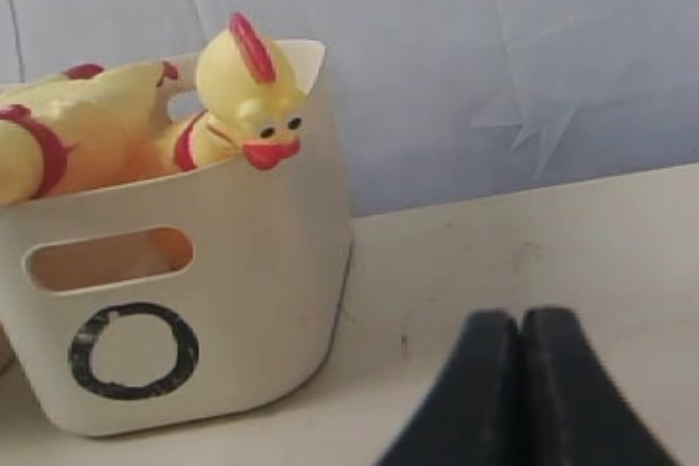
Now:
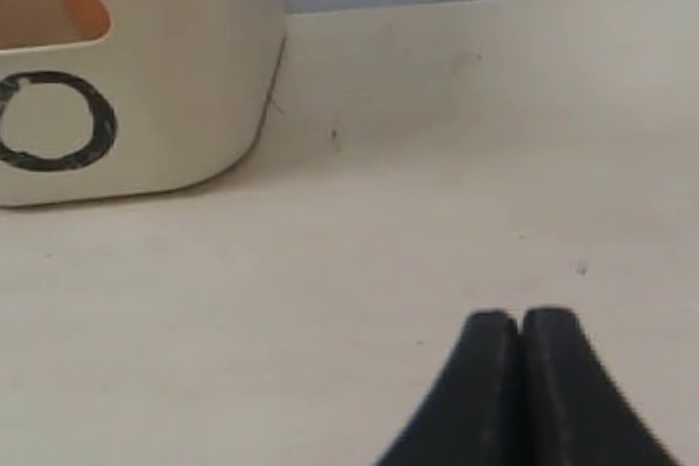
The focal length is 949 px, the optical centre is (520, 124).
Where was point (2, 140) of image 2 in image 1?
[93, 372]
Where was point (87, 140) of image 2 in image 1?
[171, 366]
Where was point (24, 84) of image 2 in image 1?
[113, 317]
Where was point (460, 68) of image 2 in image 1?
[522, 262]
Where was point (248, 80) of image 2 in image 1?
[319, 292]
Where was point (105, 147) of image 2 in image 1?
[187, 372]
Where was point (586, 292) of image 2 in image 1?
out of view
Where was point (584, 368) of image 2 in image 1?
on the gripper
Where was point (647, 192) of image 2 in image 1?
out of view
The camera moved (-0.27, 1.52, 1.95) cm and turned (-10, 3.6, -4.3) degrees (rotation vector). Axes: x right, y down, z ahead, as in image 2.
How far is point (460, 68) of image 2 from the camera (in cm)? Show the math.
Match in image 1: (522, 262)
Lens distortion: small
With the camera's turn undone = (522, 262) rotated by (10, -3.6, 4.3) degrees = (458, 93)
Shift in y = 93 - 68 = 25 px
Pixels from centre = 93 - 124 = -31 px
Depth = (focal length * move down - pixels from centre * move ahead) / shift = (949 * 1.52 - (-31) * 1.95) / 25 = (1442.48 - (-60.45)) / 25 = 1502.93 / 25 = 60.1 cm
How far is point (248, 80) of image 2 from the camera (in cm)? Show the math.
Match in image 1: (319, 292)
Lens distortion: small
With the camera's turn undone = (319, 292) rotated by (10, -3.6, 4.3) degrees = (253, 108)
Shift in y = 108 - 80 = 28 px
Pixels from centre = 108 - 124 = -16 px
Depth = (focal length * move down - pixels from centre * move ahead) / shift = (949 * 1.52 - (-16) * 1.95) / 28 = (1442.48 - (-31.2)) / 28 = 1473.68 / 28 = 52.6 cm
